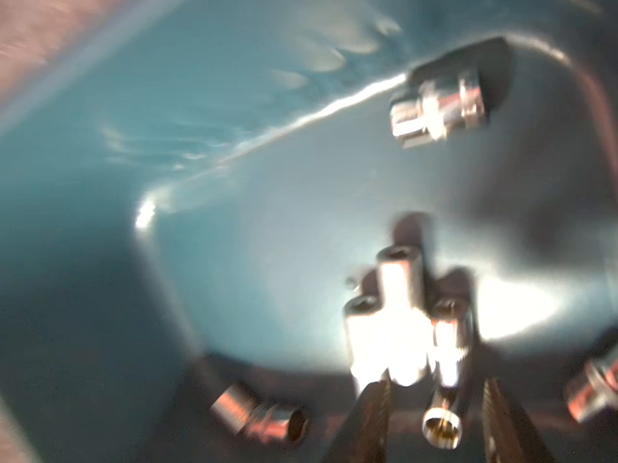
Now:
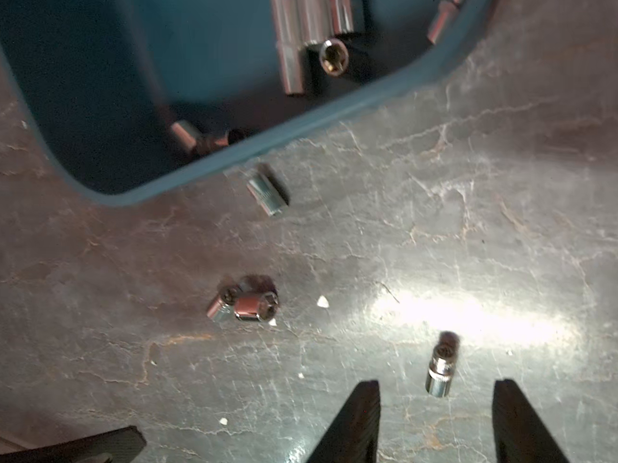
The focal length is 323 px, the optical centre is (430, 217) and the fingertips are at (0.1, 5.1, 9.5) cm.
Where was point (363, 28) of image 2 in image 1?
[470, 365]
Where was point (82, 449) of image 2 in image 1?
out of view
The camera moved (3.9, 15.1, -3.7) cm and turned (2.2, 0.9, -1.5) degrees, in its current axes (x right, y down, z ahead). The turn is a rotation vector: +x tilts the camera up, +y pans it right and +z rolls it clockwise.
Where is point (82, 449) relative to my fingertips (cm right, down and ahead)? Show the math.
Same point in image 1: out of view, so can't triangulate
Depth by eye: about 17.2 cm
Right of the camera: about -18.6 cm
Down from the camera: about 11.6 cm
Offset = (right, down, depth) - fingertips = (-18.6, 11.6, 17.2) - (0.1, 5.1, 9.5) = (-18.7, 6.5, 7.7) cm
Would the fingertips close on that exact spot? no
